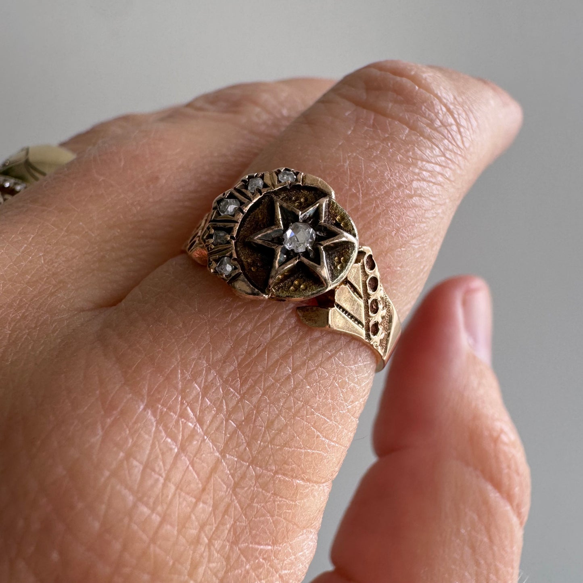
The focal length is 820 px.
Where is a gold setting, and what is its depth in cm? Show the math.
Location: (297, 260)
Edges: (218, 197), (400, 331)
Span in pixels = √((400 - 218)² + (331 - 197)²) = 226 px
Physical span ≈ 2.0 cm
Distance from the camera = focal length · physical span / span in pixels = 820 · 2.0 / 226 = 7.3 cm
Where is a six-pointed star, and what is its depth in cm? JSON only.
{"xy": [310, 251], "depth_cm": 7.2}
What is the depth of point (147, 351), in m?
0.073
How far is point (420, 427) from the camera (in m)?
0.085
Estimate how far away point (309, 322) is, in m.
0.074
